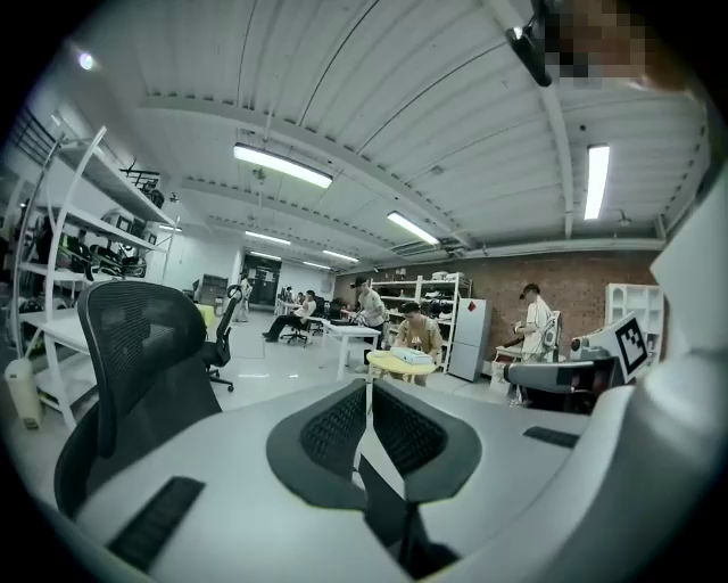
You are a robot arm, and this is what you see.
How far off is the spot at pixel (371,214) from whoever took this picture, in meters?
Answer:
3.293 meters
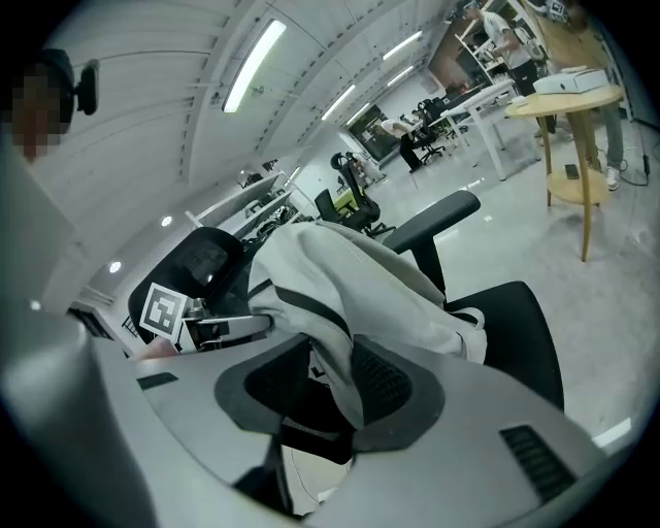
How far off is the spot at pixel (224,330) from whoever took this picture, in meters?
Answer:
0.184 meters
